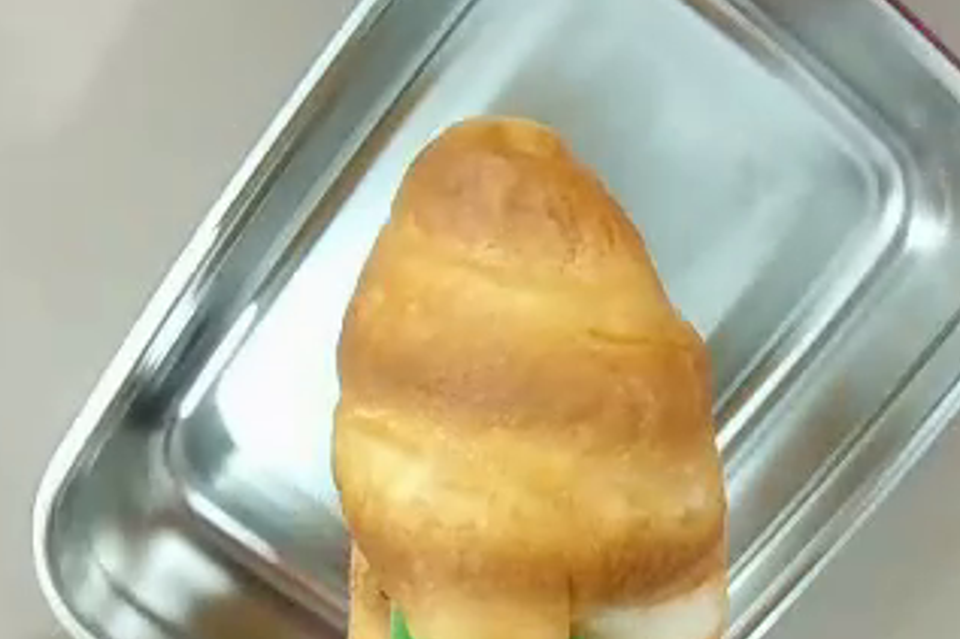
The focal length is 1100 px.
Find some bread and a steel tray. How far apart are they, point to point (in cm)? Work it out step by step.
Bread: pixel (525, 440), depth ~ 12.2 cm
Steel tray: pixel (834, 198), depth ~ 23.1 cm
Offset across the image ~ 8.3 cm
Depth offset = 23.1 - 12.2 = 10.9 cm
Distance = sqrt(offset across the image**2 + depth offset**2) = sqrt(8.3**2 + 10.9**2) = 13.7 cm
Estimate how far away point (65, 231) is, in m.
0.24
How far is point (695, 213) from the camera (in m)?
0.23
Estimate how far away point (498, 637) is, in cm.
12.1
